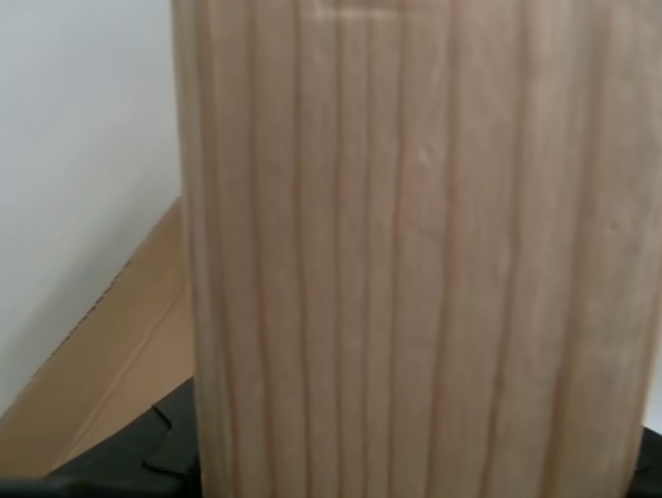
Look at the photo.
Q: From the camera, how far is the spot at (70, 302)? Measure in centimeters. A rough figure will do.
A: Approx. 37 cm.
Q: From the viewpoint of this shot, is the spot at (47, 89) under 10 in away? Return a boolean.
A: False
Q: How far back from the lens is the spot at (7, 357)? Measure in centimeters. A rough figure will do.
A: Approx. 35 cm.
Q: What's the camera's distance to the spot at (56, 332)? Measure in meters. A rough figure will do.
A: Approx. 0.36 m.
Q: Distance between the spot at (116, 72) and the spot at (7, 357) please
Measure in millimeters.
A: Approx. 265 mm.
